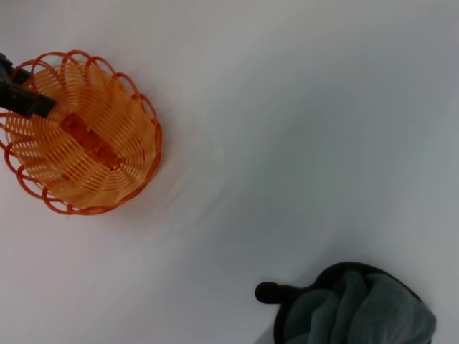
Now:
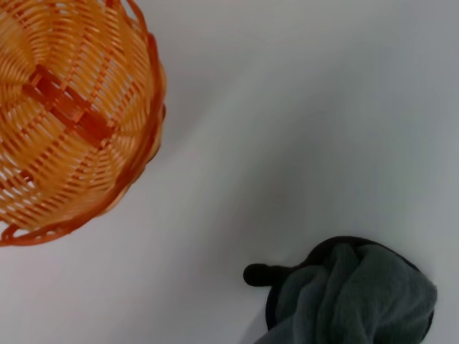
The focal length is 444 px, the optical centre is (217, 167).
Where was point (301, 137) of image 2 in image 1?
[323, 181]
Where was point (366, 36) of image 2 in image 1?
[390, 92]
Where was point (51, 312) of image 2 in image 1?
[76, 327]
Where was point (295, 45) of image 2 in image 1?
[323, 95]
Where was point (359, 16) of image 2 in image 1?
[385, 73]
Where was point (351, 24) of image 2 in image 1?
[377, 79]
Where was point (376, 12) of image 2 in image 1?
[401, 71]
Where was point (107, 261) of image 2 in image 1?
[133, 284]
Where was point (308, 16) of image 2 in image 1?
[337, 68]
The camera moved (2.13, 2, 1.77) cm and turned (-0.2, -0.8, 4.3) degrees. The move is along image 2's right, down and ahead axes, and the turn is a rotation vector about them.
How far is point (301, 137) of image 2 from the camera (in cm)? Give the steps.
Match in image 1: (323, 181)
Lens distortion: small
With the camera's turn undone = (323, 181) rotated by (0.2, 0.8, -4.3) degrees = (330, 171)
Disparity in y = 171 - 137 = 34 px
Pixels from centre = 171 - 167 = 4 px
Depth = (focal length * move down - pixels from centre * move ahead) / disparity = (444 * 2 - 4 * 1.77) / 34 = (888 - 7.08) / 34 = 880.92 / 34 = 25.9 cm
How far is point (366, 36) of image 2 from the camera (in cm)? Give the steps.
Match in image 1: (390, 92)
Lens distortion: small
With the camera's turn undone = (390, 92) rotated by (0.2, 0.8, -4.3) degrees = (391, 77)
Disparity in y = 77 - 36 = 41 px
Pixels from centre = 77 - 167 = -90 px
Depth = (focal length * move down - pixels from centre * move ahead) / disparity = (444 * 2 - (-90) * 1.77) / 41 = (888 - (-159.3)) / 41 = 1047.3 / 41 = 25.5 cm
